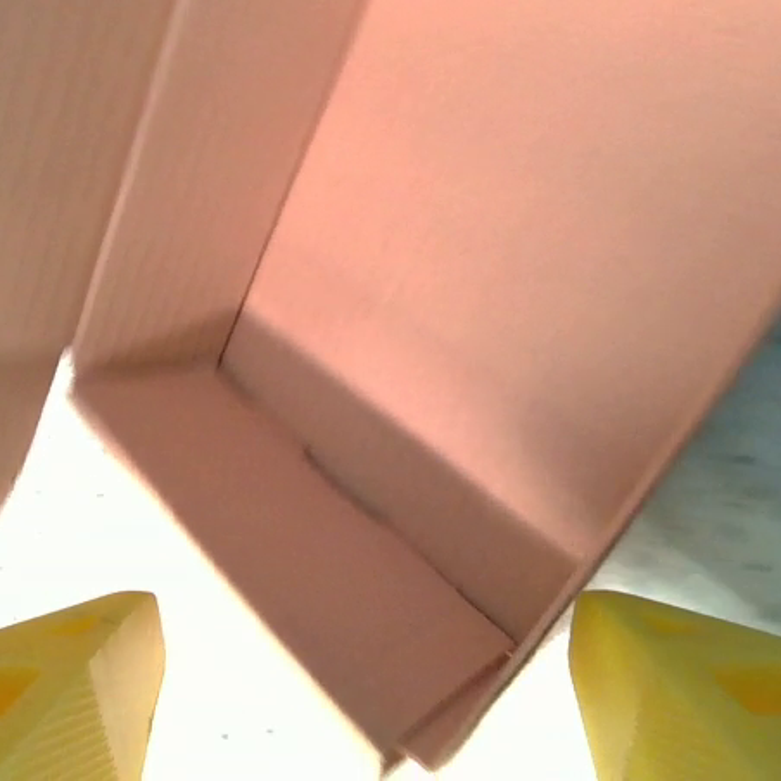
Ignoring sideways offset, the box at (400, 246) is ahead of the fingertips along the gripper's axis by 7 centimetres.
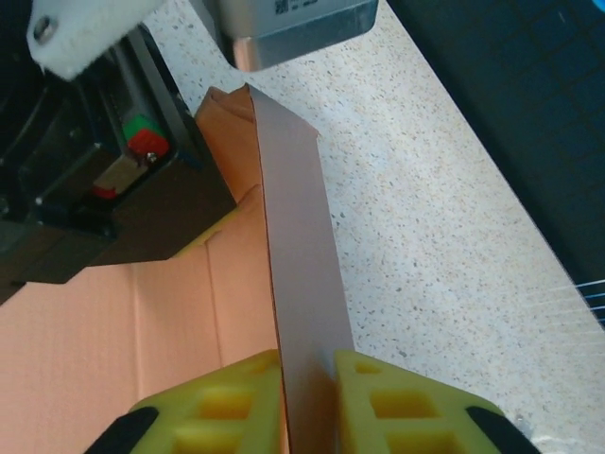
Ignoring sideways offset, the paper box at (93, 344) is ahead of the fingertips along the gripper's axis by 5 centimetres.
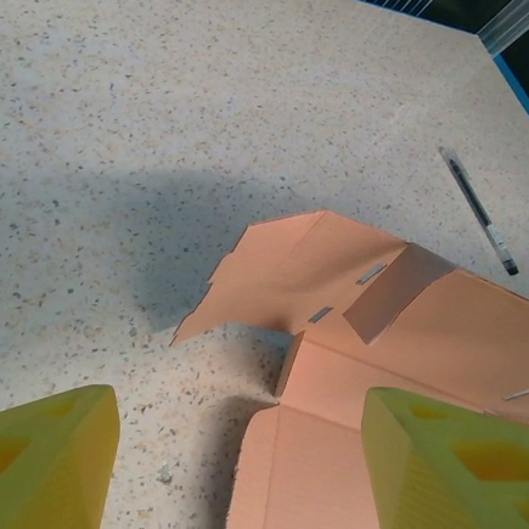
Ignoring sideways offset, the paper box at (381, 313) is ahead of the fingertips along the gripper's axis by 12 centimetres.
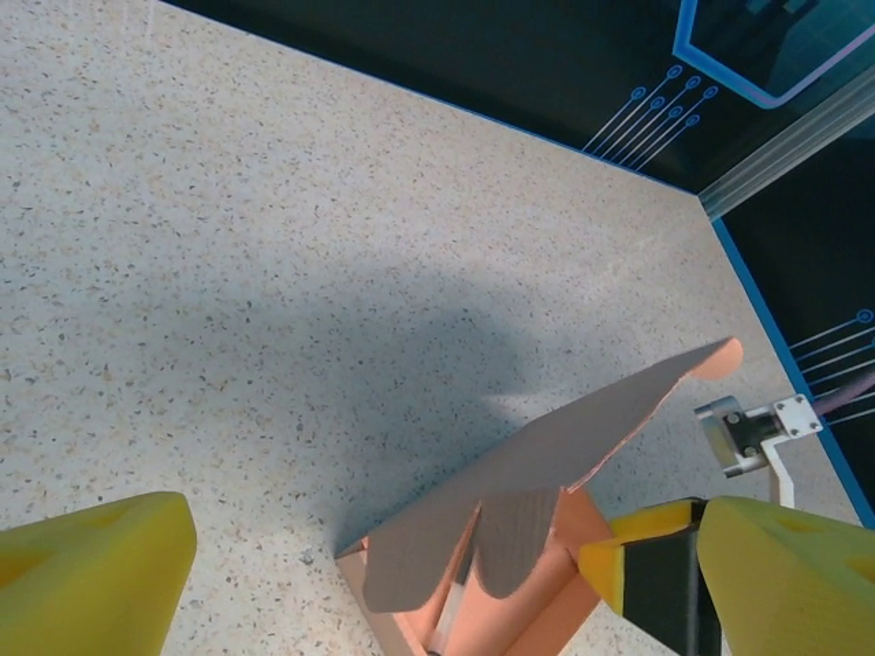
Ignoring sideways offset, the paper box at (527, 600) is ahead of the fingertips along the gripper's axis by 15 centimetres.
